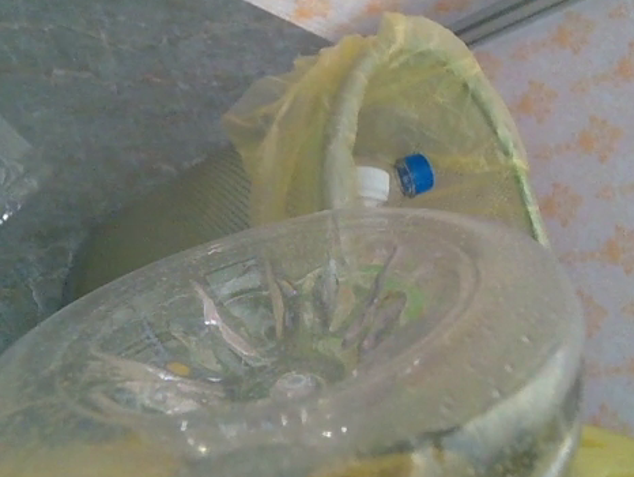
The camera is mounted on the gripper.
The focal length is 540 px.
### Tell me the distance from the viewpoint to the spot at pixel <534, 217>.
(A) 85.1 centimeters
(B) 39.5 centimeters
B

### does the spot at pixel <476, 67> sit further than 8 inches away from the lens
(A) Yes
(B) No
A

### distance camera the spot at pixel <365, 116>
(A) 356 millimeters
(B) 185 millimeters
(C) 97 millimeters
A

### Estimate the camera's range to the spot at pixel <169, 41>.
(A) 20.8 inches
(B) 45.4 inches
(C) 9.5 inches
A

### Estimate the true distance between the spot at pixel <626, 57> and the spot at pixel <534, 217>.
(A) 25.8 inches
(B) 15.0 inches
B

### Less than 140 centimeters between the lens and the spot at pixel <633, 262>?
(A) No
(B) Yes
B

